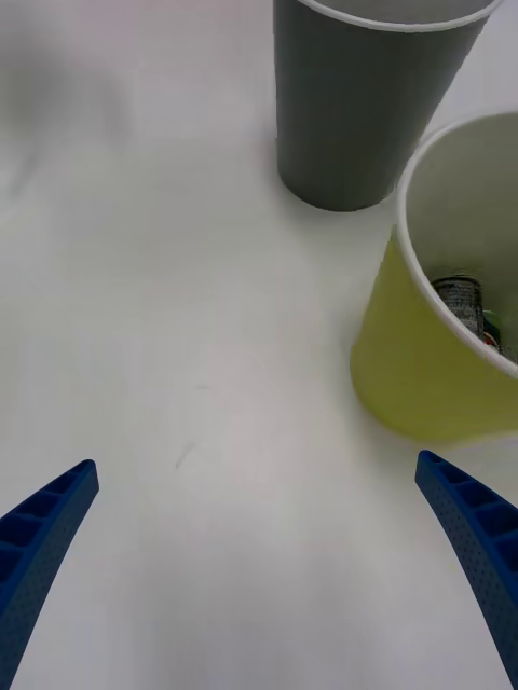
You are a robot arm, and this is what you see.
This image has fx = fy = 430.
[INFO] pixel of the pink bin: Not found.
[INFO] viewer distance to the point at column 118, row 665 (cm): 32.8
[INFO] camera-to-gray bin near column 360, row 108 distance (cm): 37.8
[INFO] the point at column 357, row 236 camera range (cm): 51.2
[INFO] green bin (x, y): column 421, row 377
